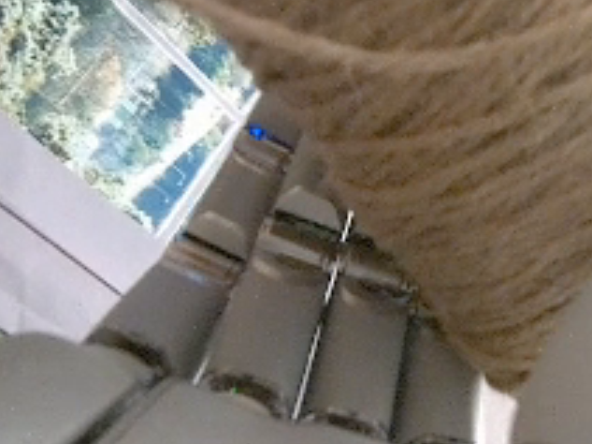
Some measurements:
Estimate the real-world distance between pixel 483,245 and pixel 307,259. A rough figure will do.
About 36 millimetres.
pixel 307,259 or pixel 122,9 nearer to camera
Pixel 307,259.
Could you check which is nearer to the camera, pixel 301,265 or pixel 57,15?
Pixel 301,265.
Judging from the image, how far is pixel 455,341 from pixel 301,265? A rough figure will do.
About 29 millimetres.
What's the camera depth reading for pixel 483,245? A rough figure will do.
About 83 millimetres.
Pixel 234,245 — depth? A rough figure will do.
About 113 millimetres.
